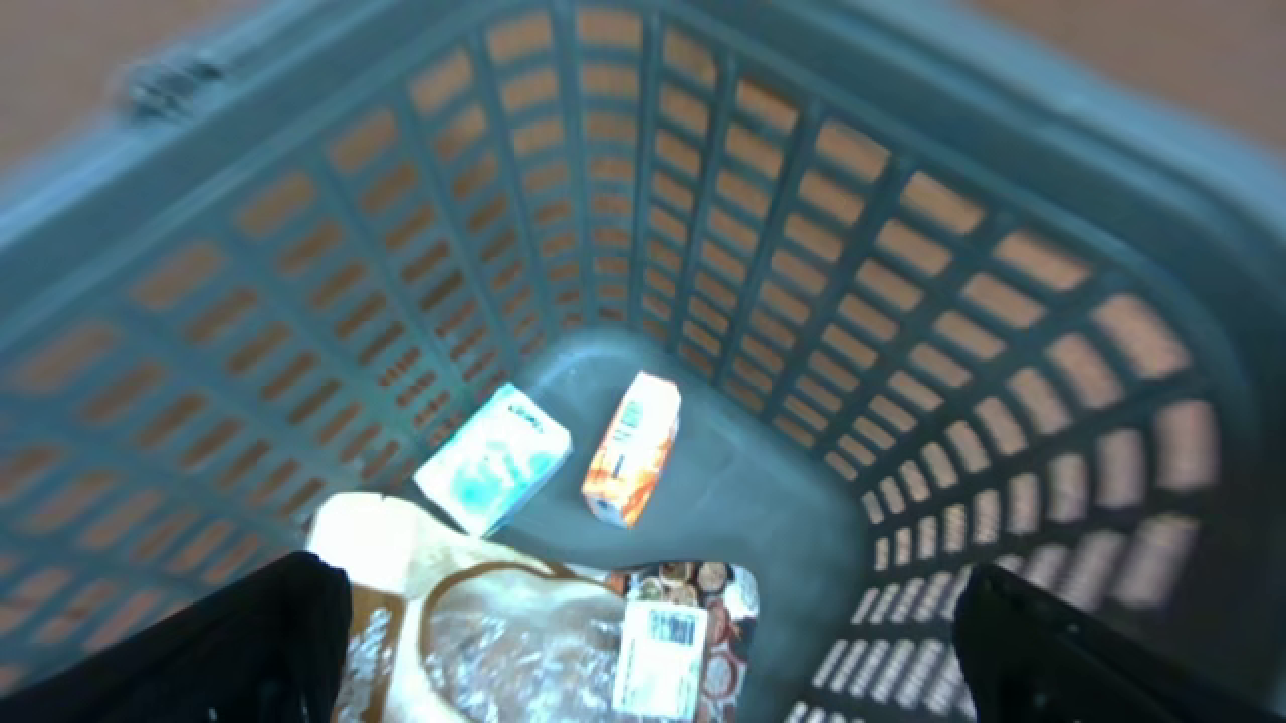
Input: 0.02 metres wide hole, the orange packet at pixel 631,454 pass or not
Output: no
Input: So how long's the orange packet at pixel 631,454 (meters)?
Output: 0.081
